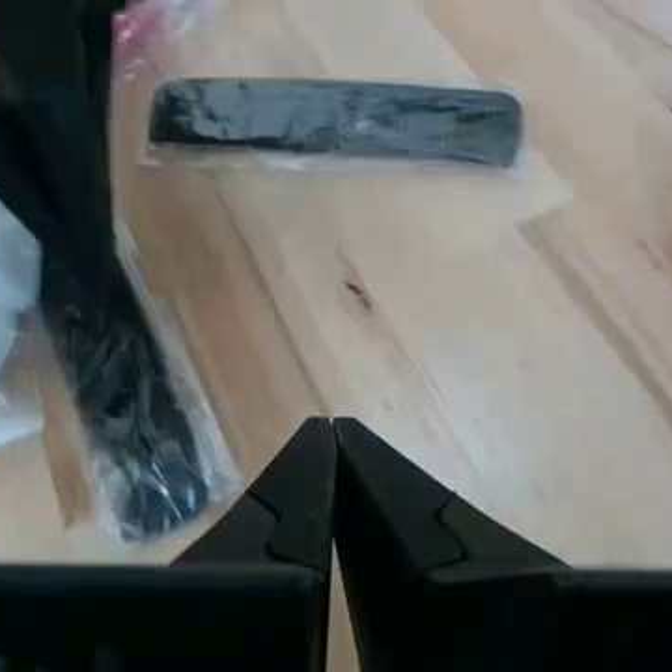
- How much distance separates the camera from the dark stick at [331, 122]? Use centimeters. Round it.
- 21 cm from the camera.
